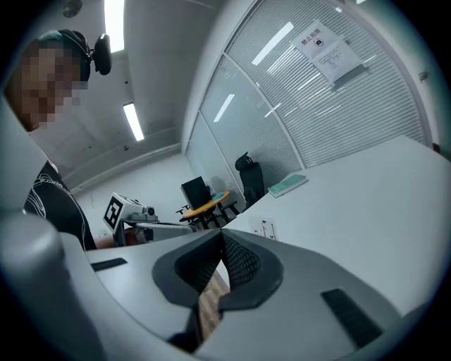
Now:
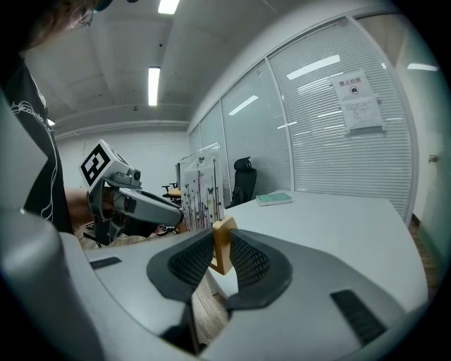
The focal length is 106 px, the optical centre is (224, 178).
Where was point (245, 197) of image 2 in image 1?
[258, 193]
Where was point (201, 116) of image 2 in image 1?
[188, 133]
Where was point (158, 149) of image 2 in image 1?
[160, 178]
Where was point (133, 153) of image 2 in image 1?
[138, 189]
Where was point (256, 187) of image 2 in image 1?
[266, 179]
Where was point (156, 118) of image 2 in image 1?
[148, 151]
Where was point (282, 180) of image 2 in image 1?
[289, 163]
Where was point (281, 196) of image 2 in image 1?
[294, 179]
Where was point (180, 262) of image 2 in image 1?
on the gripper
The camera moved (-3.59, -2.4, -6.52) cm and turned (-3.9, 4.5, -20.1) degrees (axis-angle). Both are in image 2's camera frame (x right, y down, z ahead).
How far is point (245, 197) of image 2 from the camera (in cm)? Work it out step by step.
Match in image 1: (258, 193)
Lens distortion: small
With the camera's turn undone = (258, 193) rotated by (3.9, -4.5, 20.1) degrees = (243, 195)
Parallax in x = 243 - 245 = -2 px, too small to triangulate
Depth by eye: about 118.9 cm
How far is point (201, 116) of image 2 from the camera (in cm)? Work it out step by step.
Match in image 1: (188, 133)
Lens distortion: too large to triangulate
Depth by eye: about 260.6 cm
